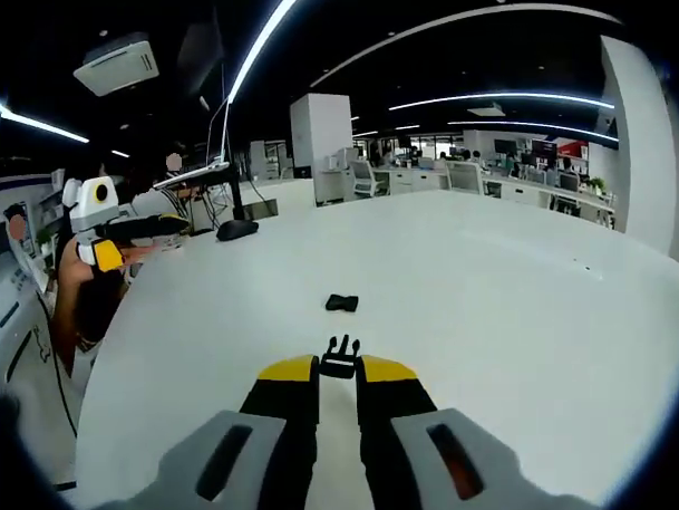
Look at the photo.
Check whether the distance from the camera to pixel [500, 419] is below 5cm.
no
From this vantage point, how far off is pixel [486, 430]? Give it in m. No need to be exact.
0.09
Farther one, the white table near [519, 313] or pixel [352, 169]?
pixel [352, 169]
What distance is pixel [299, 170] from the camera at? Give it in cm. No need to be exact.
501
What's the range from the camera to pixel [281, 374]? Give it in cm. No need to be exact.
10
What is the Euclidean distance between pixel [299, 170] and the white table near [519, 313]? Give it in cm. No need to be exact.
532
